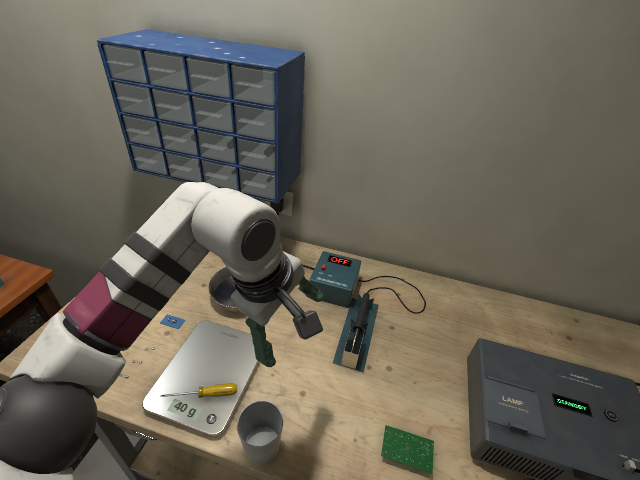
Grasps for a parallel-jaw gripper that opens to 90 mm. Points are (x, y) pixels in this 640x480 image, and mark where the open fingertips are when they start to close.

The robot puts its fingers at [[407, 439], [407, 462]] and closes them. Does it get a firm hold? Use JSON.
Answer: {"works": false, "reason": "too_narrow"}

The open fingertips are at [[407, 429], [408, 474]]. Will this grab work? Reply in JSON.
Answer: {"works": true}

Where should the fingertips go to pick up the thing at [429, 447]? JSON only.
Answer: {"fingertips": [[405, 474], [409, 430]]}

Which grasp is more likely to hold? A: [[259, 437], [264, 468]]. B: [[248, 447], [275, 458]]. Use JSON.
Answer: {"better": "A", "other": "finger_hits_object"}

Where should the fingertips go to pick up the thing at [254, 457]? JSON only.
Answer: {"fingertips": [[237, 458], [286, 442]]}

